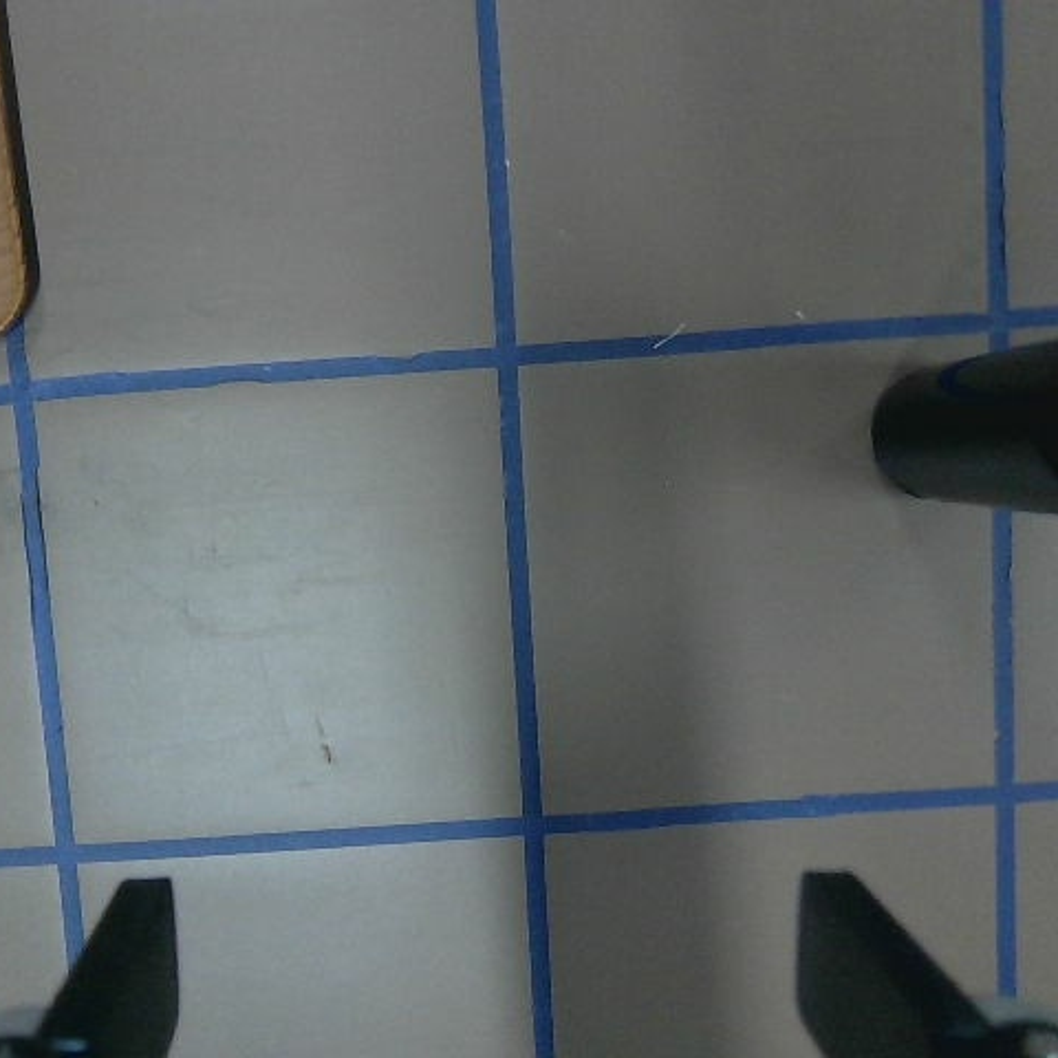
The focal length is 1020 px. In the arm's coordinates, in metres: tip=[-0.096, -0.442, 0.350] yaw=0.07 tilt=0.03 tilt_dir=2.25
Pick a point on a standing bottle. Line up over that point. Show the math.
Standing bottle: at (988, 428)
Spot straight below the gripper: (439, 591)
Offset right in the image ≈ 0.218 m
Offset up in the image ≈ 0.078 m
Image right, in the arm's axes = (cos(yaw), sin(yaw)) = (cos(0.07), sin(0.07)) = (0.998, 0.070)
Image up, in the arm's axes = (-sin(yaw), cos(yaw)) = (-0.070, 0.998)
Move = offset right * image right + offset up * image up = 0.218 * (0.998, 0.070) + 0.078 * (-0.070, 0.998) = (0.212, 0.093) m
New position = tip + move = (-0.096, -0.442) + (0.212, 0.093) = (0.116, -0.349) m
Distance to move = sqrt(0.212^2 + 0.093^2) = 0.232 m
Lined up to begin with (within 0.02 m)? 0.232 >= 0.02, so no
